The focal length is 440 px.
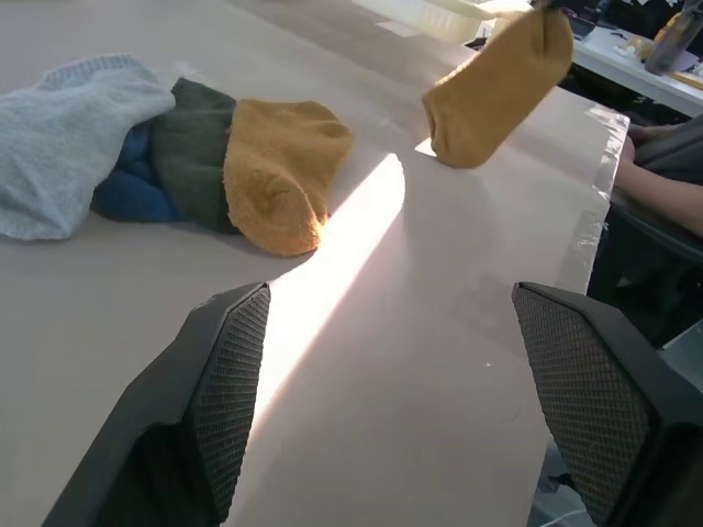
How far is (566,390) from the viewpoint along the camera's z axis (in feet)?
0.266

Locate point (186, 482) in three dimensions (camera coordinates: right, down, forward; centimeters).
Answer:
(-2.5, 3.1, 6.3)

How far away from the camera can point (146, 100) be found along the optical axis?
289mm

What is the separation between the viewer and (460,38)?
70.1cm

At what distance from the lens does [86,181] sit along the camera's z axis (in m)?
0.228

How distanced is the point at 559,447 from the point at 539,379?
0.015 meters

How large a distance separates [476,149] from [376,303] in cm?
21.6

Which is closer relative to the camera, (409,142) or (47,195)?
(47,195)

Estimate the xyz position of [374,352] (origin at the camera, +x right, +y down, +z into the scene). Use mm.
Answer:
(10, 44, 227)

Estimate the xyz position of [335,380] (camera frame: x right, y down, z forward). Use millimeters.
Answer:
(-9, 54, 210)

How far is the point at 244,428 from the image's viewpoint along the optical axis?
83 mm

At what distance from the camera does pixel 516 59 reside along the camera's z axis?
36.1 centimetres

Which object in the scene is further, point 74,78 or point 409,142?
point 409,142

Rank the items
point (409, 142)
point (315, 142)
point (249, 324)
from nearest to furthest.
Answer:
1. point (249, 324)
2. point (315, 142)
3. point (409, 142)

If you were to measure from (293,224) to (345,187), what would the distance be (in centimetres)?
8.5

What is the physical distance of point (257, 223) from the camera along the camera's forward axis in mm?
254

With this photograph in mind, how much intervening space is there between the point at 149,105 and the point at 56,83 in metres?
0.054

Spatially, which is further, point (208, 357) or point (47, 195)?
point (47, 195)

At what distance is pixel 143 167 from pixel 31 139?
58 millimetres

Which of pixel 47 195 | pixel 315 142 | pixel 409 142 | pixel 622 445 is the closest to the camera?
pixel 622 445

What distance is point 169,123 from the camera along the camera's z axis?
11.61 inches

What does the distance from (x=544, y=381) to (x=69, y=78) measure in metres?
0.323

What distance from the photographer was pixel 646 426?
0.198ft
